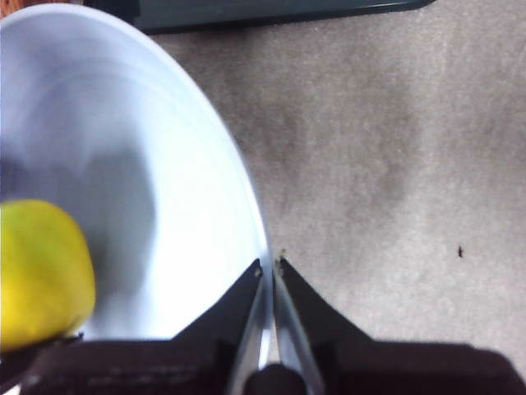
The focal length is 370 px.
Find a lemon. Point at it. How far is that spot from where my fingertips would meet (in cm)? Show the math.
Where the fingertips would meet: at (272, 285), depth ≈ 12.3 cm
Lemon: at (48, 279), depth ≈ 15.4 cm
Ahead = object depth - fingertip depth = 15.4 - 12.3 = 3.1 cm
Right of the fingertips ≈ -9.3 cm
Down from the fingertips ≈ 0.5 cm
Total distance = √(ahead² + right² + down²) = √(3.1² + (-9.3)² + 0.5²) = 9.8 cm
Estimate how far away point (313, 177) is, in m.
0.225
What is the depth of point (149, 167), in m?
0.171
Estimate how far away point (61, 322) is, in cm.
16.0
